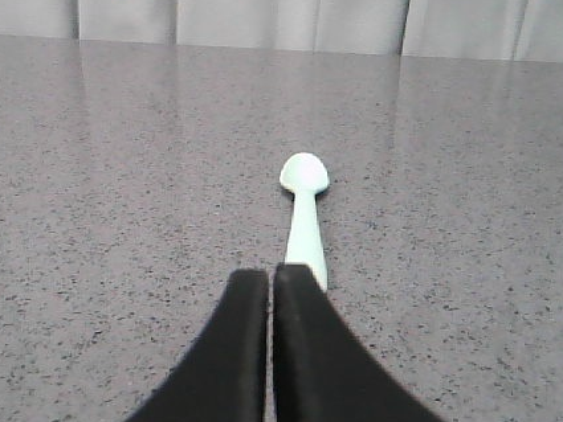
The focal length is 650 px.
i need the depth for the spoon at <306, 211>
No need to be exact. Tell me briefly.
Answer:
The camera is separated from the spoon at <306, 211> by 39 centimeters.
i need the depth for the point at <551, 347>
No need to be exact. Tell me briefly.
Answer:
The camera is separated from the point at <551, 347> by 31 centimeters.
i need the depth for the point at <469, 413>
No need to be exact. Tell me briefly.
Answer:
The camera is separated from the point at <469, 413> by 27 centimeters.
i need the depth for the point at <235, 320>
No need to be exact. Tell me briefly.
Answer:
The camera is separated from the point at <235, 320> by 10 centimeters.
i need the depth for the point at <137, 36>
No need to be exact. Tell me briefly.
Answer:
The camera is separated from the point at <137, 36> by 77 centimeters.
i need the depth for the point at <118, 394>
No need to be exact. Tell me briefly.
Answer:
The camera is separated from the point at <118, 394> by 27 centimeters.
